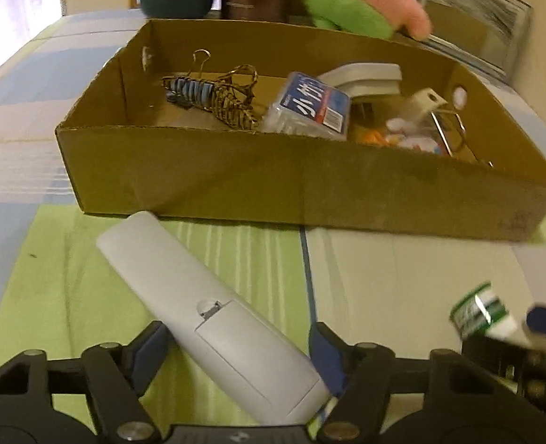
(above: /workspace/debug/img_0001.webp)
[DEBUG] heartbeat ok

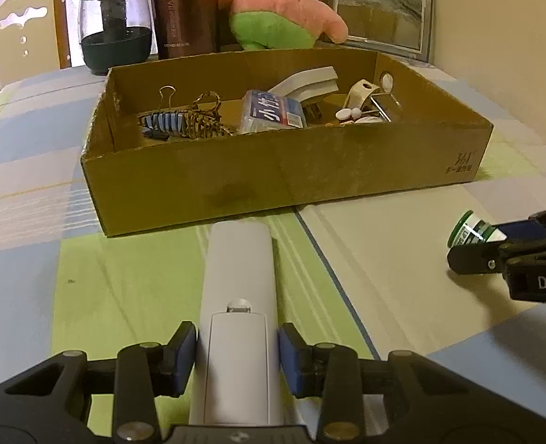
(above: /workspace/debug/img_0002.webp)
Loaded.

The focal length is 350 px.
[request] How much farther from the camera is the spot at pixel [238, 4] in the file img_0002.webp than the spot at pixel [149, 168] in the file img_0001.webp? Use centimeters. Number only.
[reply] 34.9
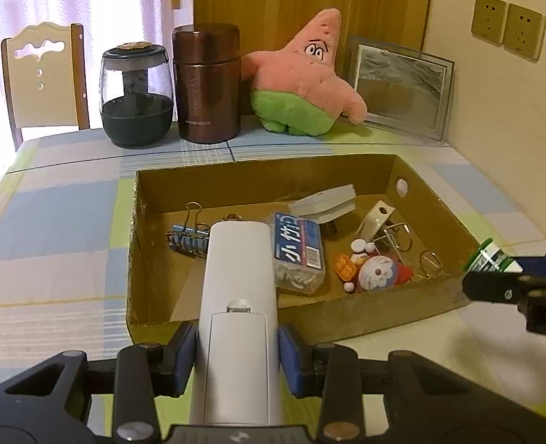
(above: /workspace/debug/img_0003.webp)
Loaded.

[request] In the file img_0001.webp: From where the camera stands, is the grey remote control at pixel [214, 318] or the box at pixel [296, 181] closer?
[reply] grey remote control
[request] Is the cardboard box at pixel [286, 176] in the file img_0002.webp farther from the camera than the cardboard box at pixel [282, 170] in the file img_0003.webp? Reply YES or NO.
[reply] NO.
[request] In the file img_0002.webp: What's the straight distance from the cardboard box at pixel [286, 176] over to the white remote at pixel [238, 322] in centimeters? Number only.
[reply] 12.0
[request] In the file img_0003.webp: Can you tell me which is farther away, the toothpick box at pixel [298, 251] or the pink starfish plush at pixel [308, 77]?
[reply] pink starfish plush
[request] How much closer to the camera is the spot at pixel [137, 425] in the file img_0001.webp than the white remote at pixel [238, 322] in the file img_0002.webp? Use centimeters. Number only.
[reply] 9.4
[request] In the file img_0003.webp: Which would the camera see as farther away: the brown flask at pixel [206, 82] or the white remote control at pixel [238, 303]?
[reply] brown flask
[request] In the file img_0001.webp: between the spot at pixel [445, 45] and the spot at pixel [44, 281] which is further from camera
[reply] spot at pixel [445, 45]
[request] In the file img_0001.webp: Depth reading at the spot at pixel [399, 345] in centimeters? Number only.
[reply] 17.2
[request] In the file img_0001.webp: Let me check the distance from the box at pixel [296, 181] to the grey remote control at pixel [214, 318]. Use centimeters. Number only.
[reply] 8.3
